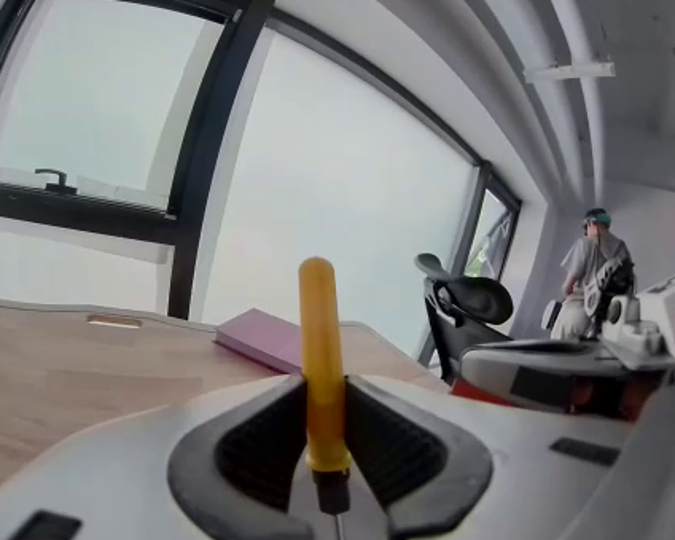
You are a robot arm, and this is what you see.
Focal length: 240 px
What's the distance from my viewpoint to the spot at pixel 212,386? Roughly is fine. It's 33 cm away.
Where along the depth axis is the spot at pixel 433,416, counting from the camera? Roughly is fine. Estimated at 7 cm.
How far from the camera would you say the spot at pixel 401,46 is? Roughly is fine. It's 71 cm away.
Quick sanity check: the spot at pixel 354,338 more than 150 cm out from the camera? no
